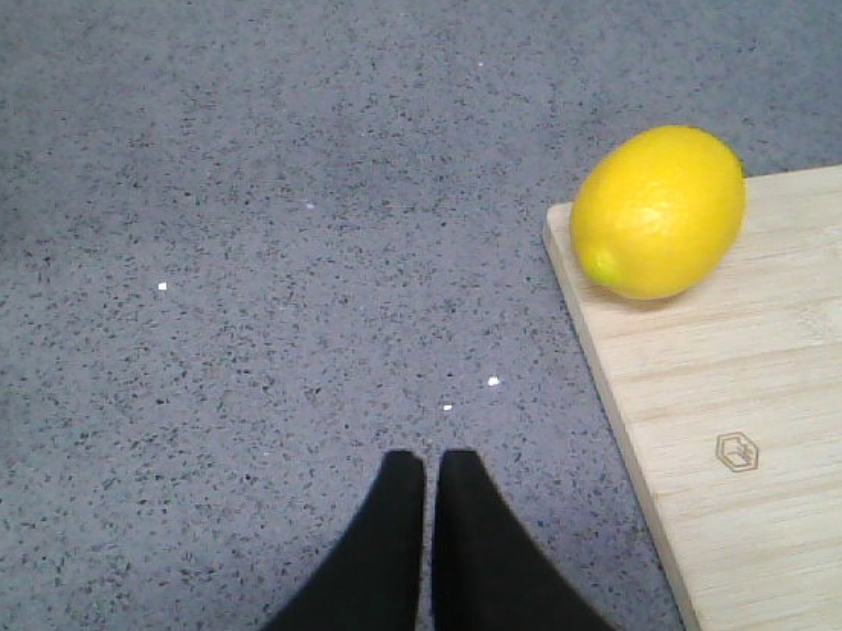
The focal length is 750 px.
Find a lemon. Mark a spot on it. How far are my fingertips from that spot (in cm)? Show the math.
Where the fingertips would meet: at (430, 504), depth ≈ 11.6 cm
Lemon: at (656, 214), depth ≈ 29.8 cm
Forward = object depth - fingertip depth = 29.8 - 11.6 = 18.2 cm
Right of the fingertips ≈ 8.9 cm
Down from the fingertips ≈ -6.3 cm
Total distance = sqrt(forward^2 + right^2 + down^2) = sqrt(18.2^2 + 8.9^2 + (-6.3)^2) = 21.2 cm
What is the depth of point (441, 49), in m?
0.466
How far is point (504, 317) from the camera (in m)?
0.357
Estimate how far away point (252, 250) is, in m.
0.375
